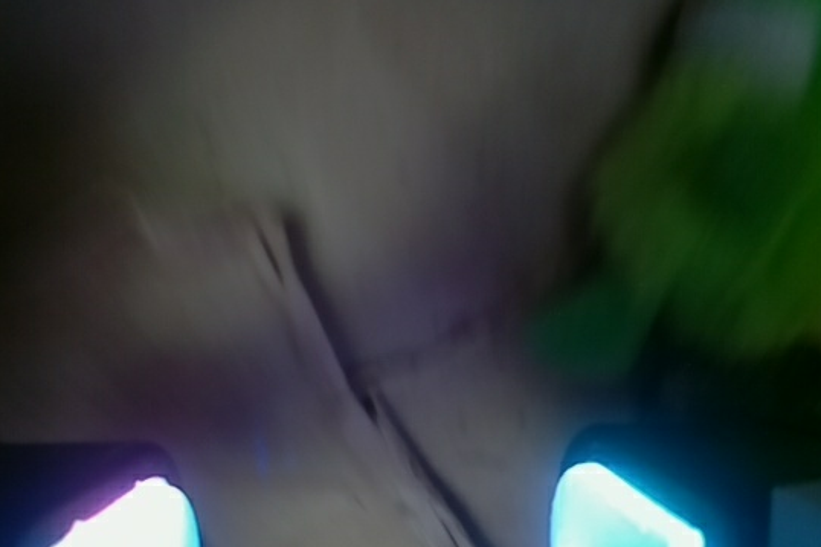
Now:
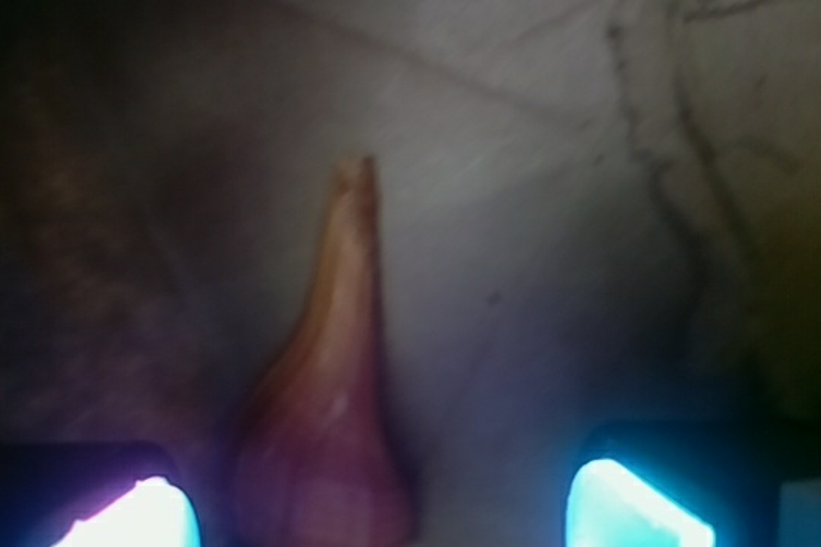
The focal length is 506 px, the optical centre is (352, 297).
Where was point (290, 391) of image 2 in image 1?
out of view
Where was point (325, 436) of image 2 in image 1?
out of view
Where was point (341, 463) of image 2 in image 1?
out of view
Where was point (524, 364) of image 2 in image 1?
out of view
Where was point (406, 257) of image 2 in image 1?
out of view
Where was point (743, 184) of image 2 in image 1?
[467, 484]
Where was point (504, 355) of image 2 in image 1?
out of view
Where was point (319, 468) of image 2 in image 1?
out of view
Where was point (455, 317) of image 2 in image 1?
out of view
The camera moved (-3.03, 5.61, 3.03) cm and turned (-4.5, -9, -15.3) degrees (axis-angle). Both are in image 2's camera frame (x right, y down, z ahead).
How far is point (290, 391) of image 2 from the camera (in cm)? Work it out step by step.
Match in image 1: out of view, so can't triangulate
Depth ≈ 9.2 cm
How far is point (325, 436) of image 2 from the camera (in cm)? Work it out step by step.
Match in image 1: out of view, so can't triangulate
Depth ≈ 9.0 cm
